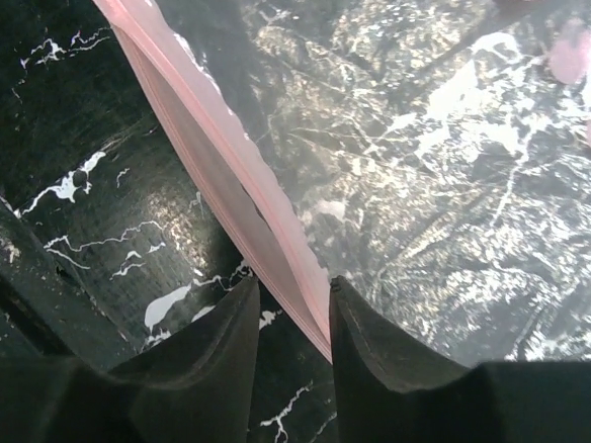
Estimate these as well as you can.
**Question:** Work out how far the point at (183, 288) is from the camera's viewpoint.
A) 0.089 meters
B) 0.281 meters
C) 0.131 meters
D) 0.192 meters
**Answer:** D

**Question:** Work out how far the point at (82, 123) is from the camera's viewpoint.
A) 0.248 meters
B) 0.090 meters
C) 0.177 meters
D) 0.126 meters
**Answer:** C

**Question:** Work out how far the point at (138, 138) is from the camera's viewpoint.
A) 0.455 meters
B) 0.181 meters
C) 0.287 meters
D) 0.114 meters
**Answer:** B

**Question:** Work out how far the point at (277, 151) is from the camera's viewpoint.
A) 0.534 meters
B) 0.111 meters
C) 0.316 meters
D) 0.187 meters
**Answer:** D

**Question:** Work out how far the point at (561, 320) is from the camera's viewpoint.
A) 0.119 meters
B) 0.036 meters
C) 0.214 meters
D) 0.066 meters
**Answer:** C

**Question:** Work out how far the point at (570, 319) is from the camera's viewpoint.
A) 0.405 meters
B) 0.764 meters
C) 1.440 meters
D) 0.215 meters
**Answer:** D

